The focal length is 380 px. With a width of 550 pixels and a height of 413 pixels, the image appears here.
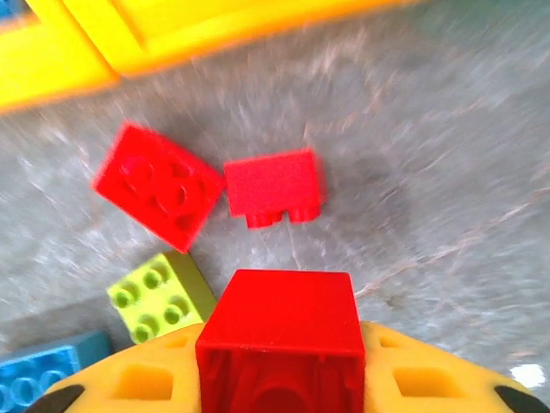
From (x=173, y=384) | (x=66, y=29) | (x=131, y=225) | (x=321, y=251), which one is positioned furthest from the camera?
(x=131, y=225)

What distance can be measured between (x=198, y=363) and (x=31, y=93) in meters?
0.14

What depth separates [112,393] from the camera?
67 millimetres

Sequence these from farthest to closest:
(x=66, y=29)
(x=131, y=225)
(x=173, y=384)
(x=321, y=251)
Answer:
(x=131, y=225) > (x=321, y=251) > (x=66, y=29) > (x=173, y=384)

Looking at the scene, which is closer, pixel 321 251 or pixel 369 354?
pixel 369 354

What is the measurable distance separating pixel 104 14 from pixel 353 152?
10.2 cm

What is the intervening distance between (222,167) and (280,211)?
44 mm

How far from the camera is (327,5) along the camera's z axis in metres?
0.12

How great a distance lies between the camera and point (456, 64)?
14.3cm

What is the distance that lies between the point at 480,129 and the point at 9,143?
0.22 m

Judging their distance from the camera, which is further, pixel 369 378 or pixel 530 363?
pixel 530 363

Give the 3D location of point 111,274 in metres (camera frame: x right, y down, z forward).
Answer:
(-0.078, 0.033, 0.184)

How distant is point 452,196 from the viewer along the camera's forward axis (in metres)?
0.14

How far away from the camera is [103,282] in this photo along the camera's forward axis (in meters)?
0.18

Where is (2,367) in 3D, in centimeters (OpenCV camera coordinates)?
(-12.2, 7.2, 17.5)

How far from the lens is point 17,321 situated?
0.20 metres

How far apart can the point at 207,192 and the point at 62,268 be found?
0.319 feet

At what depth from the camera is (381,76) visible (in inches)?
5.90

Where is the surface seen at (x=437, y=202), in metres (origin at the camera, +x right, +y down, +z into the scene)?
(0.064, -0.002, 0.147)

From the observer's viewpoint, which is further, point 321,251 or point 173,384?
point 321,251

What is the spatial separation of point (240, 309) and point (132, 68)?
0.346ft

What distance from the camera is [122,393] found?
0.227ft

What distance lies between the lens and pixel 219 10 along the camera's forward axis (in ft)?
0.41
